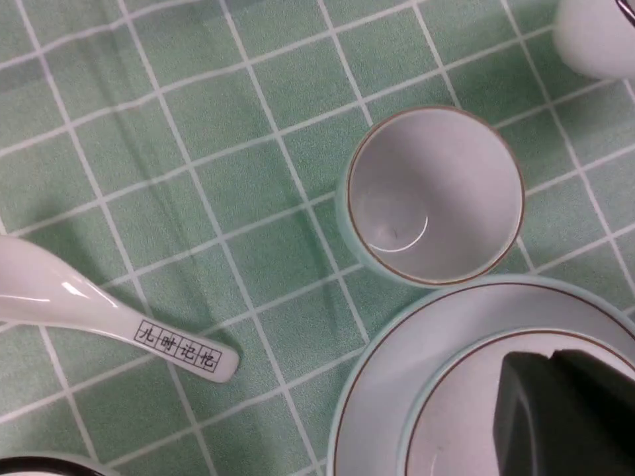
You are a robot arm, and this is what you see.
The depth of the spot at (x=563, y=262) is 30.9 centimeters.
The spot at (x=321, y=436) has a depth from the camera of 28.1 centimeters.
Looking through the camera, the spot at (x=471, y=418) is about 26.3 centimeters away.
